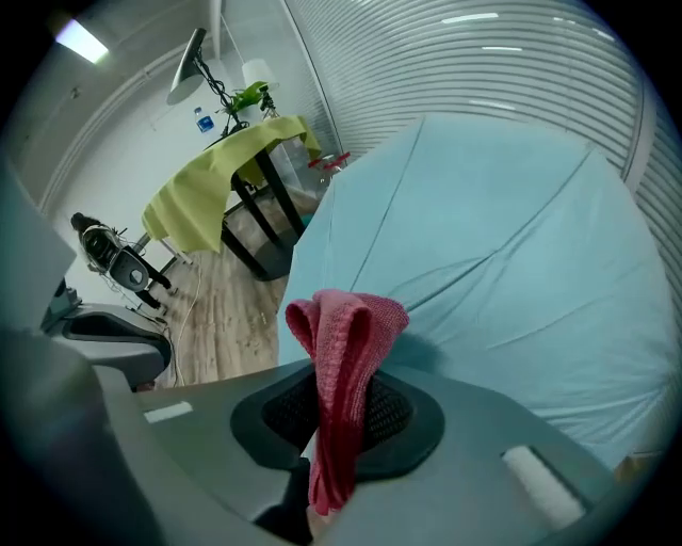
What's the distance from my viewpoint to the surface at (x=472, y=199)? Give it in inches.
5 in.
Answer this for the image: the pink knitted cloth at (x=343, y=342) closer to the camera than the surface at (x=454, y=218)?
Yes.
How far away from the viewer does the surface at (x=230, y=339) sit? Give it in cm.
89 cm.
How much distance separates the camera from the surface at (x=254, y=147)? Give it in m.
0.43 m.
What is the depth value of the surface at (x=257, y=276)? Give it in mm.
1141 mm.
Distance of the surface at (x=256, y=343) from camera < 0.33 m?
No.
